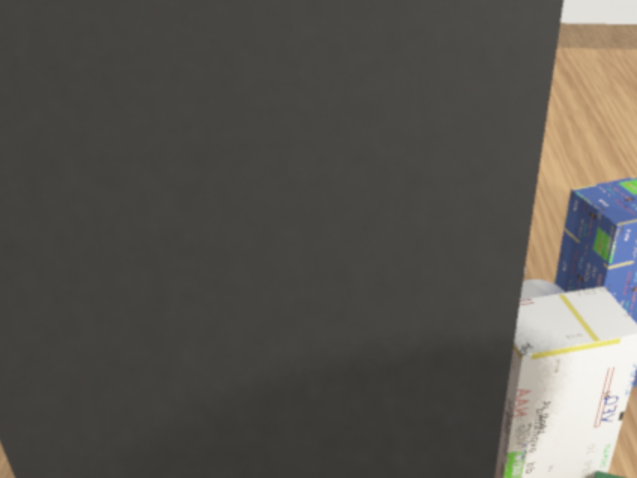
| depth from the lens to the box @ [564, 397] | 52.5 centimeters. |
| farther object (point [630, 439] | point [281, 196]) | Point [630, 439]. |
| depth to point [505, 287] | 33.4 centimeters. |
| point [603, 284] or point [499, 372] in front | Point [499, 372]. |
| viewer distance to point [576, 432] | 54.9 centimeters. |
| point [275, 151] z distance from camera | 31.9 centimeters. |
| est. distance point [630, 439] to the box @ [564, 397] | 17.4 centimeters. |
